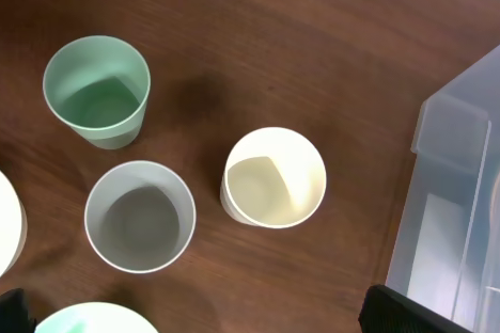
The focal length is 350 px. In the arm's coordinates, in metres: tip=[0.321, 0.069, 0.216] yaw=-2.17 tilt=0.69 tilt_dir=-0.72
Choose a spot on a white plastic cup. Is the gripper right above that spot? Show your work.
White plastic cup: pixel (275, 172)
Where the gripper would land: (173, 277)
Gap right in the image ~ 0.093 m
Gap up in the image ~ 0.096 m
Image right, in the arm's axes = (cos(yaw), sin(yaw)) = (cos(-2.17), sin(-2.17)) = (-0.564, -0.826)
Image up, in the arm's axes = (-sin(yaw), cos(yaw)) = (0.826, -0.564)
Move = gap right * image right + gap up * image up = 0.093 * (-0.564, -0.826) + 0.096 * (0.826, -0.564) = (0.027, -0.131) m
Goal = tip + move = (0.321, 0.069) + (0.027, -0.131) = (0.348, -0.062) m
Length of the move = sqrt(0.027**2 + (-0.131)**2) = 0.134 m
Lined up (within 0.02 m)? 0.134 >= 0.02, so no
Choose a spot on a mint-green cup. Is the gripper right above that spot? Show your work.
Mint-green cup: pixel (96, 77)
Where the gripper would land: (173, 277)
Gap right in the image ~ -0.072 m
Gap up in the image ~ 0.171 m
Image right, in the arm's axes = (cos(yaw), sin(yaw)) = (cos(-2.17), sin(-2.17)) = (-0.564, -0.826)
Image up, in the arm's axes = (-sin(yaw), cos(yaw)) = (0.826, -0.564)
Move = gap right * image right + gap up * image up = -0.072 * (-0.564, -0.826) + 0.171 * (0.826, -0.564) = (0.182, -0.037) m
Goal = tip + move = (0.321, 0.069) + (0.182, -0.037) = (0.503, 0.032) m
Length of the move = sqrt(0.182**2 + (-0.037)**2) = 0.186 m
Lined up (within 0.02 m)? 0.186 >= 0.02, so no
